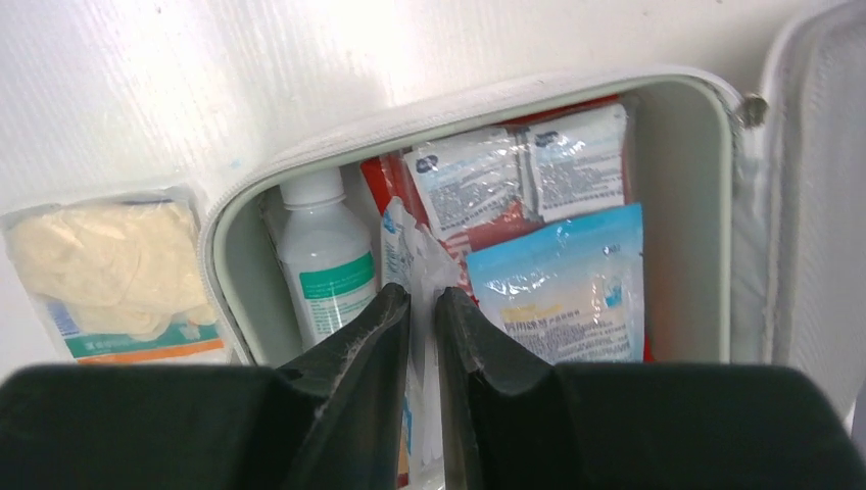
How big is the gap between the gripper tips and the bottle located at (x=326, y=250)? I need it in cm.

about 7.0 cm

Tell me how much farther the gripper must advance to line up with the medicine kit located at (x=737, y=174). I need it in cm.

about 6.1 cm

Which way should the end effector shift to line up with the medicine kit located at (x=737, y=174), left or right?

right

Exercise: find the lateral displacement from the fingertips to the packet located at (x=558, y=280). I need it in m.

right 0.070 m

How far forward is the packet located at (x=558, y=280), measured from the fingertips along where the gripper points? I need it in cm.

about 5.2 cm

